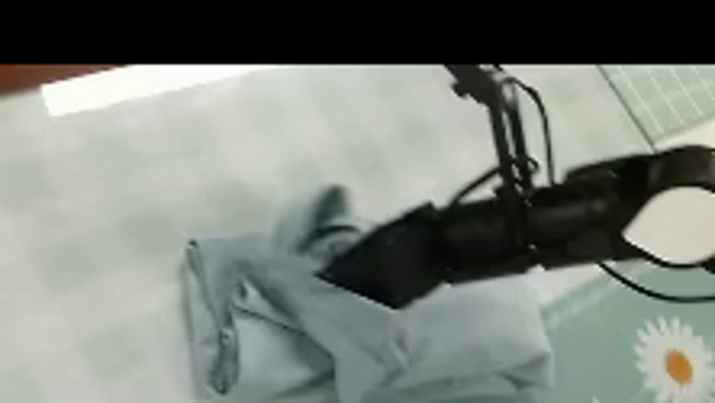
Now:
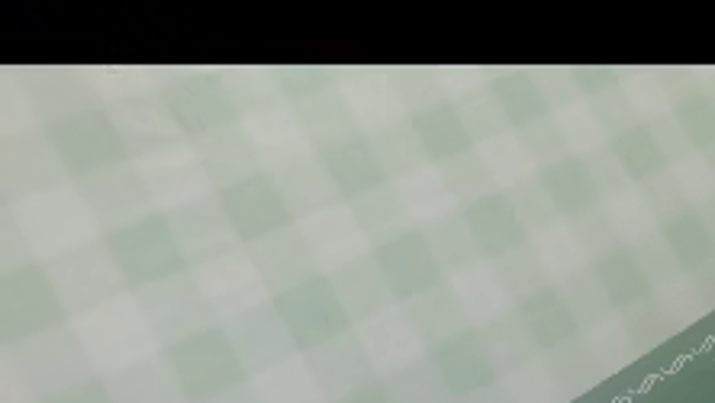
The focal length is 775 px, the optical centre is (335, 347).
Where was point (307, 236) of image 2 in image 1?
[105, 289]
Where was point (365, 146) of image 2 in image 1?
[159, 215]
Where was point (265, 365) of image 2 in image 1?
[63, 396]
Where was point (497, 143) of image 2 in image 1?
[277, 212]
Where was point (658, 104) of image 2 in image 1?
[419, 181]
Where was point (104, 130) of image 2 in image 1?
out of view
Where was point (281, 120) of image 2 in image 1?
[85, 194]
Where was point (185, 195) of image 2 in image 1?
out of view
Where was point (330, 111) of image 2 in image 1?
[128, 186]
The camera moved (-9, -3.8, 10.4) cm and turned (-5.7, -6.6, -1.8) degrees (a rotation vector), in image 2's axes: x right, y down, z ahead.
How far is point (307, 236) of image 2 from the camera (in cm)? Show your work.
In image 1: (105, 289)
Lens distortion: small
With the camera's turn undone = (105, 289) rotated by (5.7, 6.6, 1.8) degrees = (200, 207)
Shift in x = 200 - 307 = -107 px
Pixels from centre = 200 - 335 = -135 px
Depth = (focal length × move right - pixels from centre × move ahead) / shift = (775 × (-9) - (-135) × 10.4) / (-107) = (-6975 - (-1404)) / (-107) = -5571 / (-107) = 52.1 cm
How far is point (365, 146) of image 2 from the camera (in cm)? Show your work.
In image 1: (159, 215)
Lens distortion: small
With the camera's turn undone = (159, 215) rotated by (5.7, 6.6, 1.8) degrees = (254, 133)
Shift in x = 254 - 365 = -111 px
Pixels from centre = 254 - 335 = -81 px
Depth = (focal length × move right - pixels from centre × move ahead) / shift = (775 × (-9) - (-81) × 10.4) / (-111) = (-6975 - (-842.4)) / (-111) = -6132.6 / (-111) = 55.2 cm
